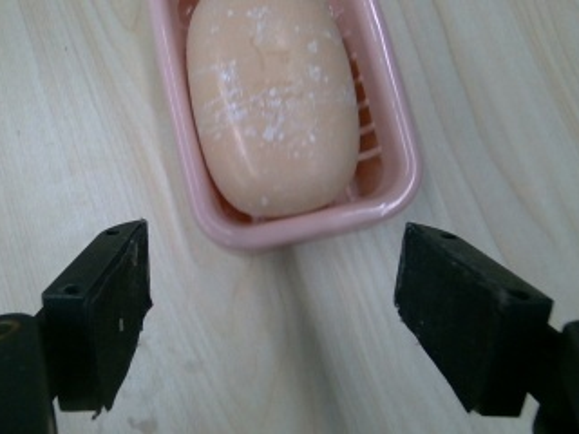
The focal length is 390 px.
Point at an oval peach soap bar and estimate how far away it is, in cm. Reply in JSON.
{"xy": [268, 64], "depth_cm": 13.1}
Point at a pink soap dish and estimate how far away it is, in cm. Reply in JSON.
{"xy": [380, 192], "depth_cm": 13.5}
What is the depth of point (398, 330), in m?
0.163
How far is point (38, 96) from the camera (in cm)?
18.2
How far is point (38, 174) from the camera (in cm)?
17.8
